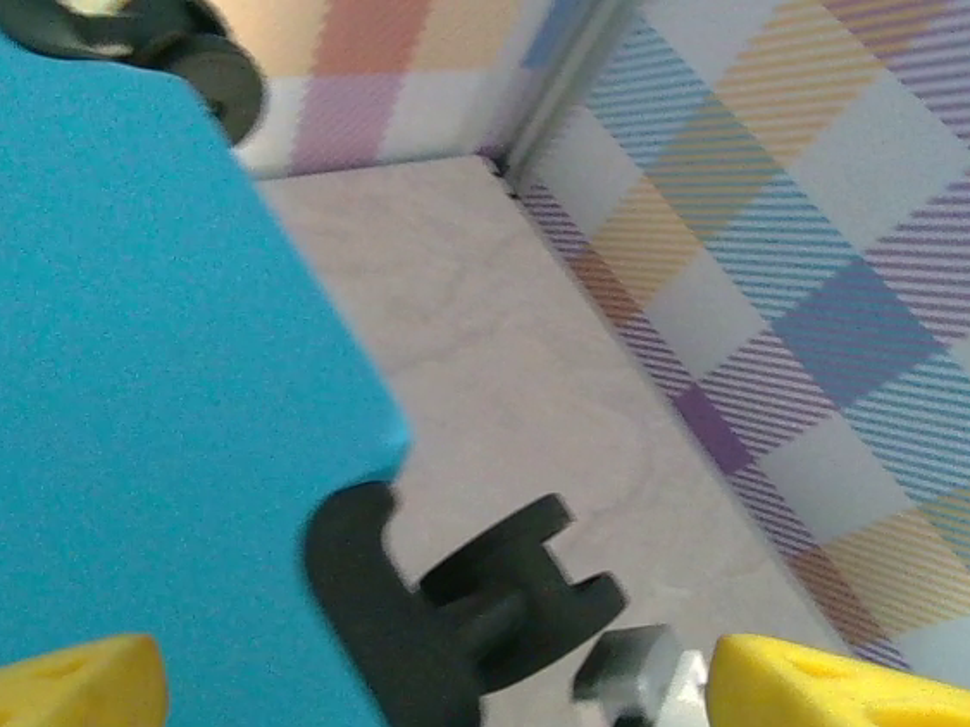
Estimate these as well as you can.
Question: right of the claw: the black wheel at (493, 593)? Answer yes or no.
Answer: Yes

